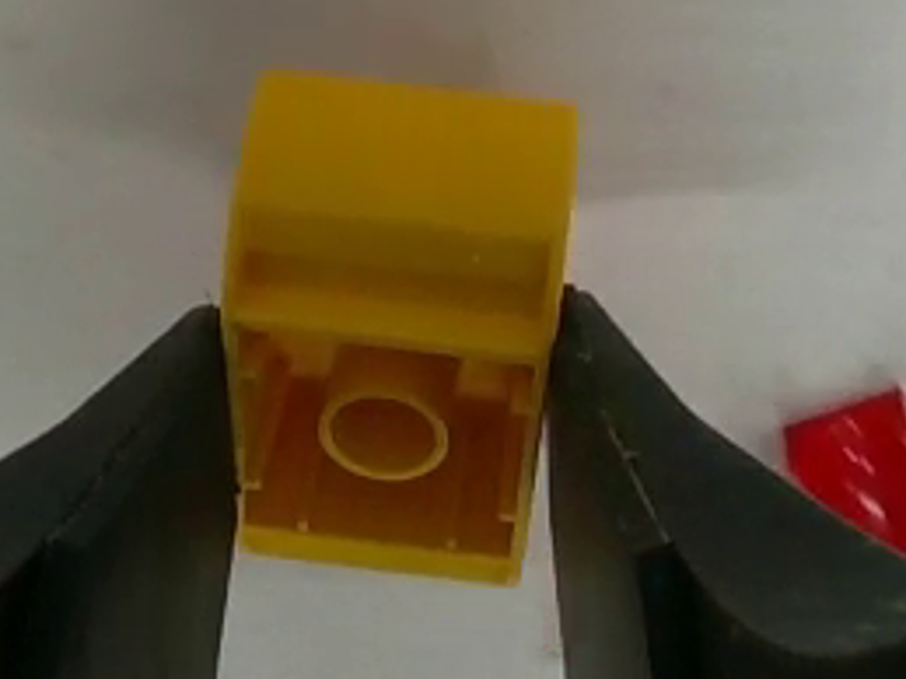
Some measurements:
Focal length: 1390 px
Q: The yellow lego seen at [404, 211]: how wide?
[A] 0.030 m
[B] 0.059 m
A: A
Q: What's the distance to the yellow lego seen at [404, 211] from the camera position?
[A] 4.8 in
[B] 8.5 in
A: A
